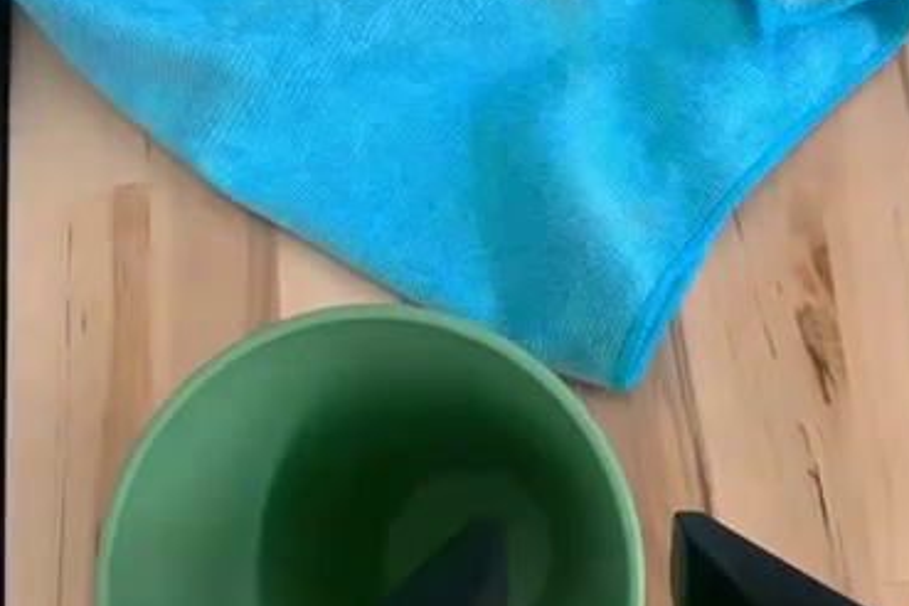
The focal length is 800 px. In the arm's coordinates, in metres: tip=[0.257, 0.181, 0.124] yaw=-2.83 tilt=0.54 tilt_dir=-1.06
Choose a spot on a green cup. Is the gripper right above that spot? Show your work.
Green cup: at (365, 545)
Going straight down, the gripper lands at: (602, 545)
Error right in the image ≈ -0.067 m
Error up in the image ≈ 0.000 m
Image right, in the arm's axes = (cos(yaw), sin(yaw)) = (cos(-2.83), sin(-2.83)) = (-0.952, -0.307)
Image up, in the arm's axes = (-sin(yaw), cos(yaw)) = (0.307, -0.952)
Move = error right × image right + error up × image up = -0.067 × (-0.952, -0.307) + 0.000 × (0.307, -0.952) = (0.064, 0.021) m
New position = tip + move = (0.257, 0.181) + (0.064, 0.021) = (0.321, 0.202) m
Length of the move = √(0.064² + 0.021²) = 0.067 m
Lined up (within 0.02 m)? 0.067 ≥ 0.02, so no
